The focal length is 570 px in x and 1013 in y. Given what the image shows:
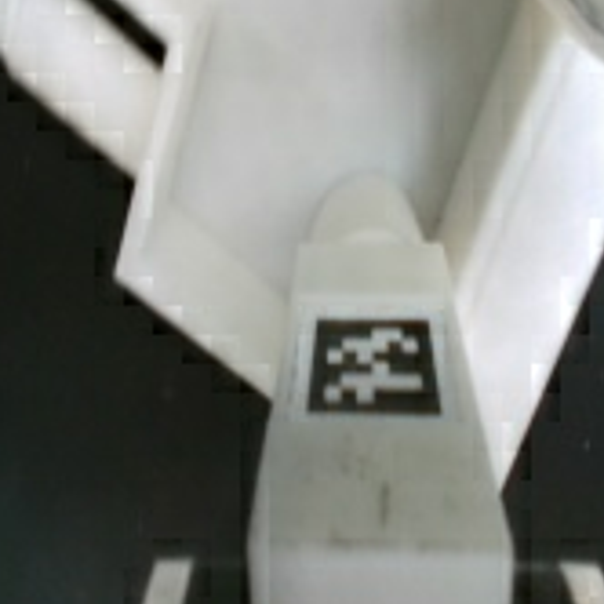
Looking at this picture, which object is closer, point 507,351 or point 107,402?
point 507,351

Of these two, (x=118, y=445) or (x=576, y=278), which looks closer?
(x=576, y=278)

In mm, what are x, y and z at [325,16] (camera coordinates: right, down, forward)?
(6, -39, 140)

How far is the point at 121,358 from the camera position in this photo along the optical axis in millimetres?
164

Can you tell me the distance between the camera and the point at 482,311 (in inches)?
4.96

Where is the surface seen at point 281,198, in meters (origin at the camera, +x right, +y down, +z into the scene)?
(-0.005, -0.015, 0.151)

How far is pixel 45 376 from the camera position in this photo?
0.17m

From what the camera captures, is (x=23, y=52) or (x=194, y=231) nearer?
(x=23, y=52)

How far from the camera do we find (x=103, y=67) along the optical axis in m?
0.13

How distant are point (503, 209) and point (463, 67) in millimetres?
30

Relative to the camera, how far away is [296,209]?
0.15 metres

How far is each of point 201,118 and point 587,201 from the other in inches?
3.59

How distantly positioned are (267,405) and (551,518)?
3.45 inches

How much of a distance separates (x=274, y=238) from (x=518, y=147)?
64 millimetres

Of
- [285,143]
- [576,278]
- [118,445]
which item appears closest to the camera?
[576,278]

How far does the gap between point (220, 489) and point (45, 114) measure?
0.243 feet

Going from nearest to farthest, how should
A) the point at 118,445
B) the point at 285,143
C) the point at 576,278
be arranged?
1. the point at 576,278
2. the point at 285,143
3. the point at 118,445

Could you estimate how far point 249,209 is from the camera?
0.498 ft

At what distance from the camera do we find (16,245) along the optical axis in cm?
15.7

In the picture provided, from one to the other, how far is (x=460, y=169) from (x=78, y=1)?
0.305 ft

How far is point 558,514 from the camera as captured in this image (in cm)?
17.0

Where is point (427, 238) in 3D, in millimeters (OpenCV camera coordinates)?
(33, -10, 151)

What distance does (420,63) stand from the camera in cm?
14.1
